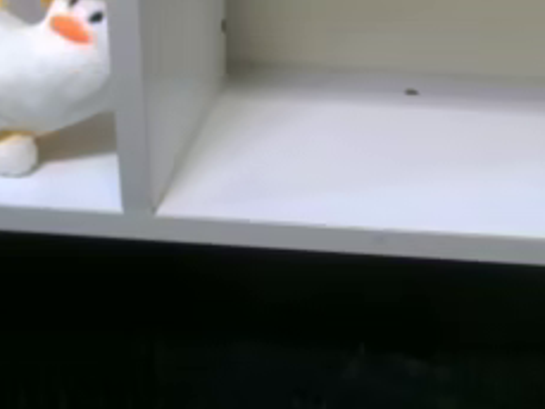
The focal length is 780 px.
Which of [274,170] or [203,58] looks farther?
[203,58]

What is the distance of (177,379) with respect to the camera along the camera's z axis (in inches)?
14.38

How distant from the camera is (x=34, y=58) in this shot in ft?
1.052

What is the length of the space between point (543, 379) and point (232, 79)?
23.7 cm

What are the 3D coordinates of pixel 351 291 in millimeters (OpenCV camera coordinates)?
(44, 48, 427)

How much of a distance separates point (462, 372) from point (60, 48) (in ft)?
0.760

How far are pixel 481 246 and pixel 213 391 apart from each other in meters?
0.140

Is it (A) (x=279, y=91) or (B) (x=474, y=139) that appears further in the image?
(A) (x=279, y=91)

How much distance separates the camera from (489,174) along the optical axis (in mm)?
351

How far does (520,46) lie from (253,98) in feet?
0.539

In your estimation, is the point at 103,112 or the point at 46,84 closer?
the point at 46,84

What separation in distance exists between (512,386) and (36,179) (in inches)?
9.12

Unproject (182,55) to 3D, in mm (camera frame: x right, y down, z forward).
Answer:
(-39, -66, 349)

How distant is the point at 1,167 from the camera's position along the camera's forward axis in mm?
333

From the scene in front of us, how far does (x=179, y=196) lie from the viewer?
32.5 centimetres

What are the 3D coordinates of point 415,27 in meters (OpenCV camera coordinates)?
(0.085, -0.106, 0.459)

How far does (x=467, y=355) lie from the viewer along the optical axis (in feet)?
1.237

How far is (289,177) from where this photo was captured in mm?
346

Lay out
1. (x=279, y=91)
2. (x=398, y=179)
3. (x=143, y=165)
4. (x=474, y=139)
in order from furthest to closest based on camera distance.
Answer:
(x=279, y=91) > (x=474, y=139) > (x=398, y=179) > (x=143, y=165)

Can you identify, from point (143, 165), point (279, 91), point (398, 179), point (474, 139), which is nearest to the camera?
point (143, 165)

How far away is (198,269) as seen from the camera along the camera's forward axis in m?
0.447

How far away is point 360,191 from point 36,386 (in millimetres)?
172

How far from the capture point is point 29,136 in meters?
0.338
